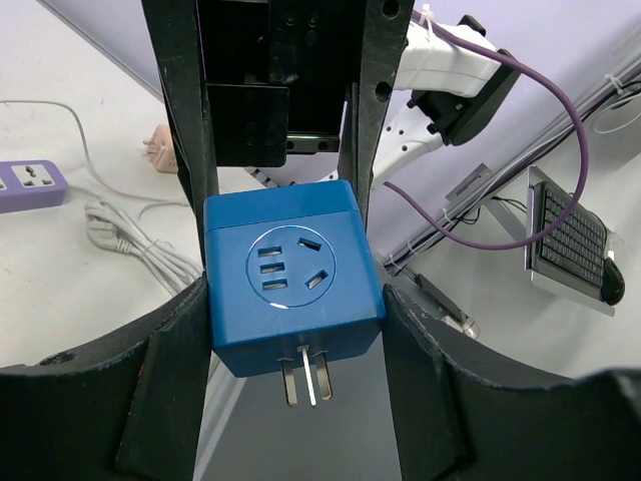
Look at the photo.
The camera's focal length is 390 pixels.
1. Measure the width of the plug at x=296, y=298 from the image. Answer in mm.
57 mm.
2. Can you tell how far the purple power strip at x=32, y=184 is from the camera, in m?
0.446 m.
